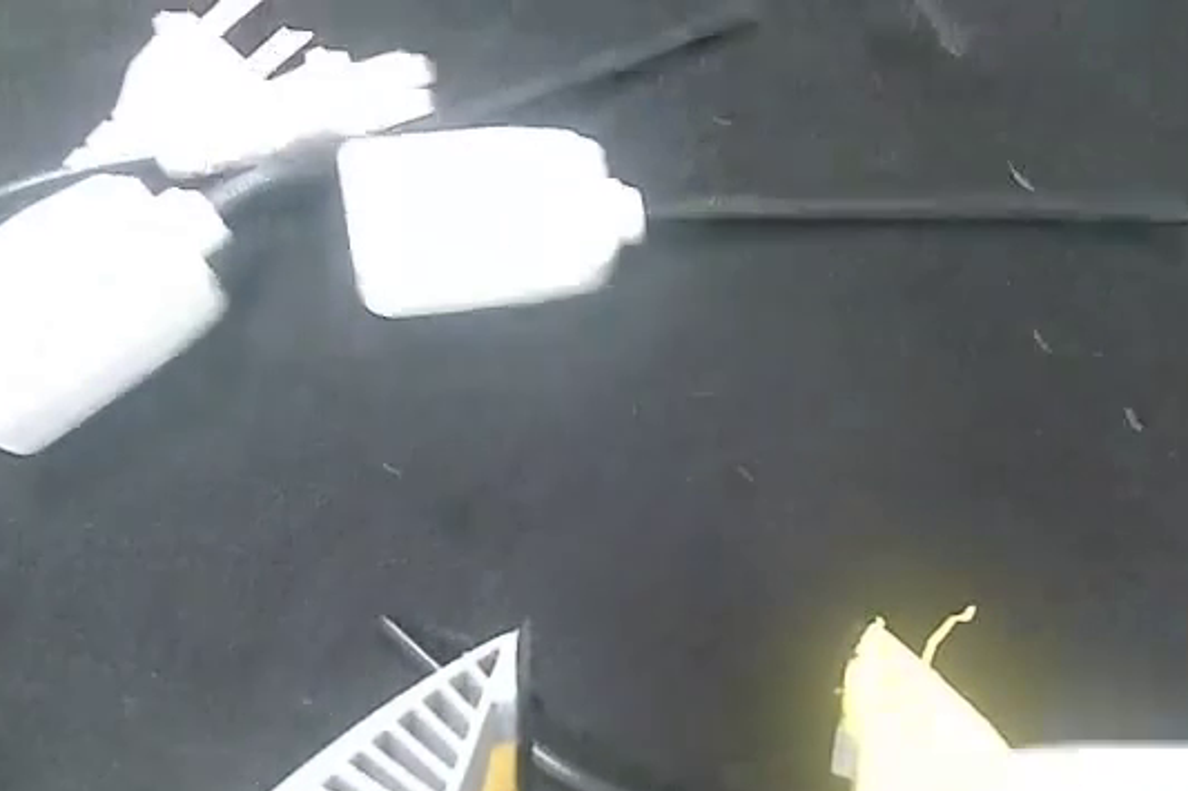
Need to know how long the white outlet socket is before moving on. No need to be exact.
Around 62mm
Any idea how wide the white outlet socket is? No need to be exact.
Around 36mm
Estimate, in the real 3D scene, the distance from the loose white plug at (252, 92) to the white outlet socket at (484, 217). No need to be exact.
Around 54mm
